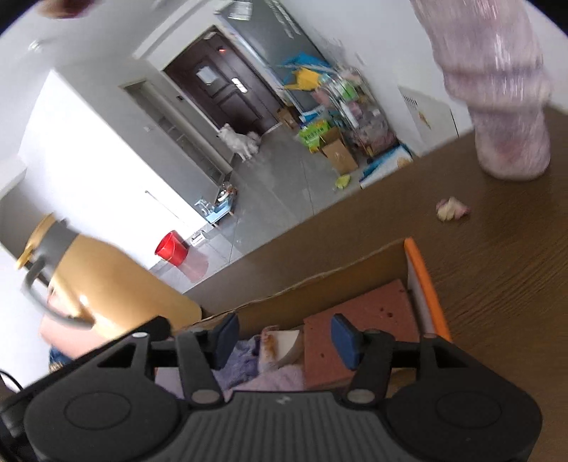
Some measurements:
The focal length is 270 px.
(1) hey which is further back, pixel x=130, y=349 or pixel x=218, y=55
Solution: pixel x=218, y=55
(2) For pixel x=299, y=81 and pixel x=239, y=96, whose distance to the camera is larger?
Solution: pixel x=239, y=96
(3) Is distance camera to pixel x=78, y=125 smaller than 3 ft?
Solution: no
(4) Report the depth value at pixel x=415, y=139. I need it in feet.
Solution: 4.0
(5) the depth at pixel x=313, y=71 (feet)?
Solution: 6.0
